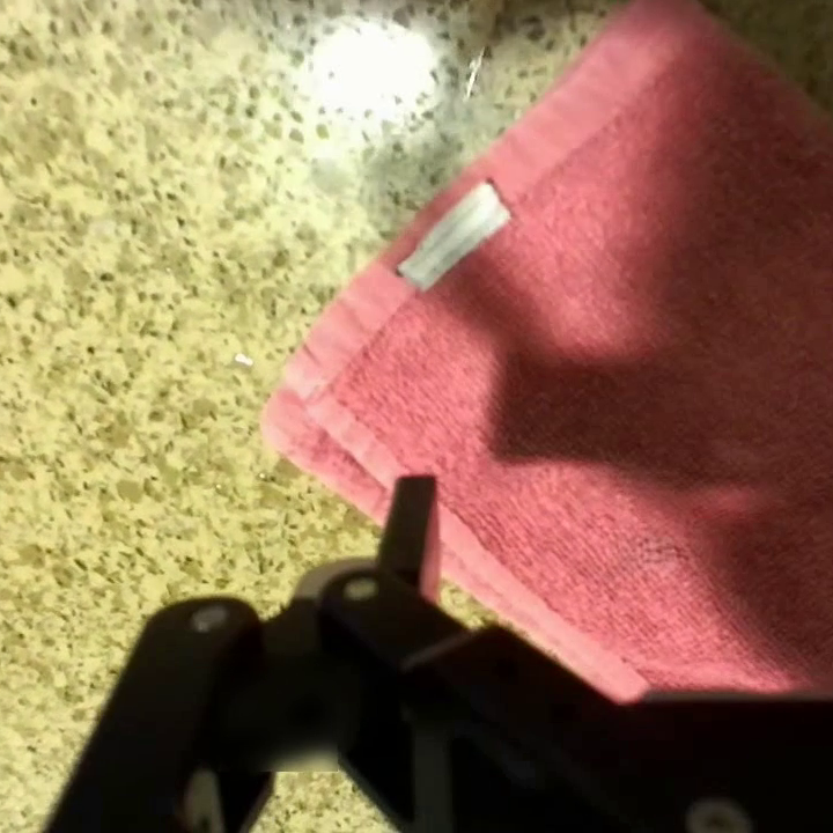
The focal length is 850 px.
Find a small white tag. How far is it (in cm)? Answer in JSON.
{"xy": [456, 236], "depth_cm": 19.6}
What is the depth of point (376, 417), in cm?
21.5
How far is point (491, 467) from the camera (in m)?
0.219
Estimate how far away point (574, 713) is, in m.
0.085
